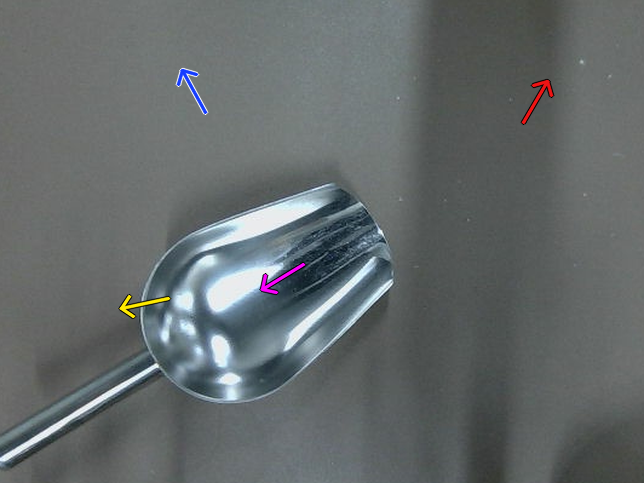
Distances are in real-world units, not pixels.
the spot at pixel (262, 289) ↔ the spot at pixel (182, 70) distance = 147mm
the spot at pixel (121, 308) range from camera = 348mm
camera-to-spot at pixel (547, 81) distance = 349mm
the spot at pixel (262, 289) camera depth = 326mm
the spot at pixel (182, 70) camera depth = 353mm
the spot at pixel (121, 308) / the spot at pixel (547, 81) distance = 301mm
